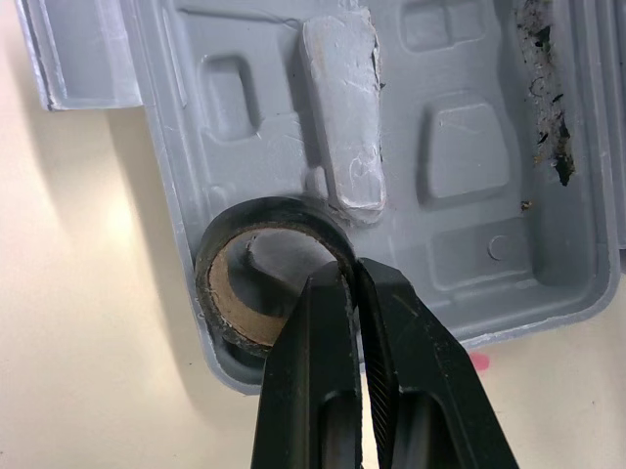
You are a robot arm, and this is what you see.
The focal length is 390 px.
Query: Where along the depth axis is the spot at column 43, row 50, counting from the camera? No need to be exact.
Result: 0.08m
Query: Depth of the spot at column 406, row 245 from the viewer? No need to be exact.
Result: 0.11m
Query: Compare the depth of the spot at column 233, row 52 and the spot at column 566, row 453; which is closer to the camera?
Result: The spot at column 233, row 52
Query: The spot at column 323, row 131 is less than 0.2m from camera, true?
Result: Yes
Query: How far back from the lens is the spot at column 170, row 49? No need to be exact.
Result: 0.10m
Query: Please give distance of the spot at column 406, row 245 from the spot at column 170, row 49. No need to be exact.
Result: 0.08m
